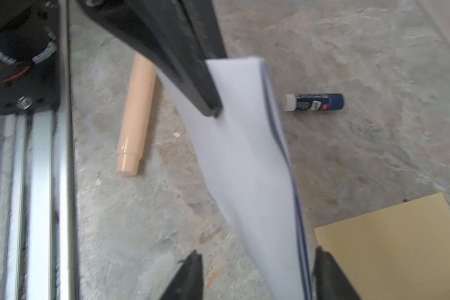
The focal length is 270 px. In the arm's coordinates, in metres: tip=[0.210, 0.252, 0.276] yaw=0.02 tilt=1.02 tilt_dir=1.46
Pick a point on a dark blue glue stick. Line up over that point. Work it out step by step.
Dark blue glue stick: pixel (316, 102)
Where the gripper would land: (208, 283)
Offset right in the image ≈ 0.148 m
Offset up in the image ≈ 0.228 m
Image right, in the arm's axes = (cos(yaw), sin(yaw)) = (cos(0.02), sin(0.02)) = (1.000, 0.020)
Image up, in the arm's axes = (-sin(yaw), cos(yaw)) = (-0.020, 1.000)
Move = offset right * image right + offset up * image up = 0.148 * (1.000, 0.020) + 0.228 * (-0.020, 1.000) = (0.143, 0.231) m
New position = tip + move = (0.210, 0.252) + (0.143, 0.231) = (0.353, 0.483) m
Distance to move = sqrt(0.143^2 + 0.231^2) = 0.272 m
Lined up before the move (within 0.02 m)? 0.272 >= 0.02, so no
